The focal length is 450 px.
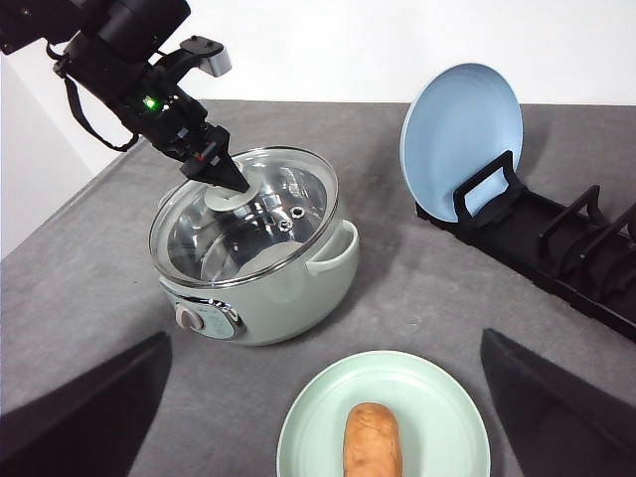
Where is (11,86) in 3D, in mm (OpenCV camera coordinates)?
(-954, -455, 1360)

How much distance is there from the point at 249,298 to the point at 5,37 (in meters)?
0.305

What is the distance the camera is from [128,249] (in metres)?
0.770

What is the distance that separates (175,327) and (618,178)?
637mm

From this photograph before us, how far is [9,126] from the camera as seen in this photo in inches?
53.87

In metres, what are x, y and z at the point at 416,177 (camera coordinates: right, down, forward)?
(0.113, -0.075, 0.565)

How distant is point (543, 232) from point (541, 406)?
0.444 metres

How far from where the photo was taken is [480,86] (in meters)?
0.581

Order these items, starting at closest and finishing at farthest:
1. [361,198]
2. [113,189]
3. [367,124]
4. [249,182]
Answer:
[249,182] < [361,198] < [367,124] < [113,189]

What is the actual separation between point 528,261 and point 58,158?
154.8 centimetres

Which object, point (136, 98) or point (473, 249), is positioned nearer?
point (136, 98)

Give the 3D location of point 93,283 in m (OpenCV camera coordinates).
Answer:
(-0.376, 0.075, 0.731)

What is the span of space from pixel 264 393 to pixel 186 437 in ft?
0.321

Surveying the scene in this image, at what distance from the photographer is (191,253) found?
0.592m

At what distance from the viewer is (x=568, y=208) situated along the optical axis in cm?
49.9

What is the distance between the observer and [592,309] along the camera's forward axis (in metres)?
0.478

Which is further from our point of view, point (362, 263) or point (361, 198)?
point (361, 198)

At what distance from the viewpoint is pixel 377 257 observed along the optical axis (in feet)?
2.033

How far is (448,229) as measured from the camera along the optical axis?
61.5cm

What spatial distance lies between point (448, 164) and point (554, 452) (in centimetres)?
54.5

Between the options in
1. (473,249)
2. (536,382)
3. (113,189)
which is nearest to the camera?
(536,382)

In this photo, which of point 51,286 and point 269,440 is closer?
point 269,440

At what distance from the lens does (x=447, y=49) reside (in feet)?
2.551
